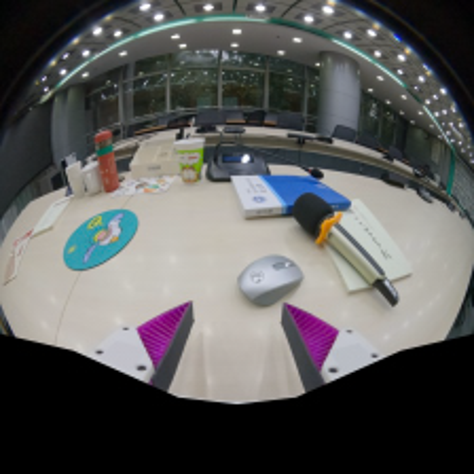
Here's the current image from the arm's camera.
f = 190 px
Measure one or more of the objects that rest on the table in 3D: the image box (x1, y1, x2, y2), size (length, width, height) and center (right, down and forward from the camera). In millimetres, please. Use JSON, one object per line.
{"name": "silver computer mouse", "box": [237, 254, 303, 307], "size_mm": [82, 56, 34], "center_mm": [45, 62, 247]}

